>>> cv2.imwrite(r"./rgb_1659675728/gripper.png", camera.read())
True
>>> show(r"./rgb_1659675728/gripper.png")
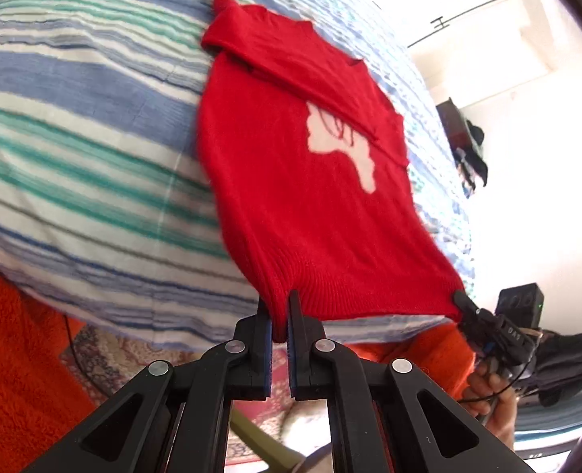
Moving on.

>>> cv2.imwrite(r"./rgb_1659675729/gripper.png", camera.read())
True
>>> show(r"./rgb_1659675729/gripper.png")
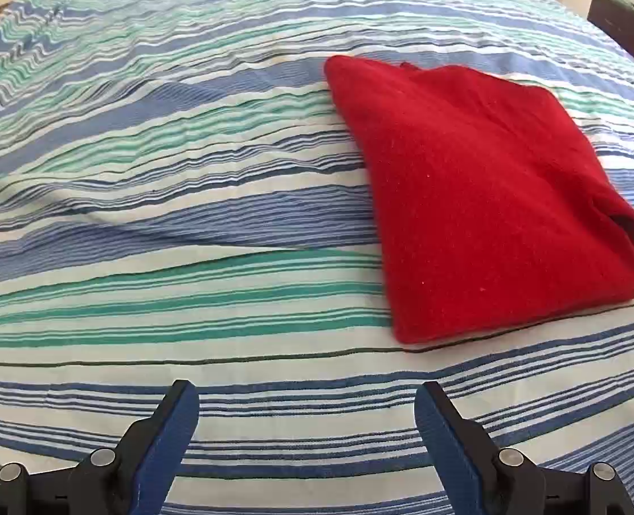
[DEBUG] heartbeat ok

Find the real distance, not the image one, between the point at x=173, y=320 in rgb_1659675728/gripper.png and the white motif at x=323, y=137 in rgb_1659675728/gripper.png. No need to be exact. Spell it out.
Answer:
twenty-four centimetres
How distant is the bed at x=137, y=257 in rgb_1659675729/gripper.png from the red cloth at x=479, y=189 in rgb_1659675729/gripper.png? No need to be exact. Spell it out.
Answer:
twenty-two centimetres
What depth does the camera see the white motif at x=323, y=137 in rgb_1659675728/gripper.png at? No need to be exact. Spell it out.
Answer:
twenty-seven centimetres
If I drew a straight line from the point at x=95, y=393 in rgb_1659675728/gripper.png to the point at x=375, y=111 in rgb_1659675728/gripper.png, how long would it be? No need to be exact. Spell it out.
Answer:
eighty-six centimetres
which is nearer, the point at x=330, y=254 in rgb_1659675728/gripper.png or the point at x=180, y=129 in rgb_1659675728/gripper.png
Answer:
the point at x=180, y=129 in rgb_1659675728/gripper.png
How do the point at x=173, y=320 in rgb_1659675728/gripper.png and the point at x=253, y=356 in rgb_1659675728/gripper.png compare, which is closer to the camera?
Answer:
the point at x=253, y=356 in rgb_1659675728/gripper.png
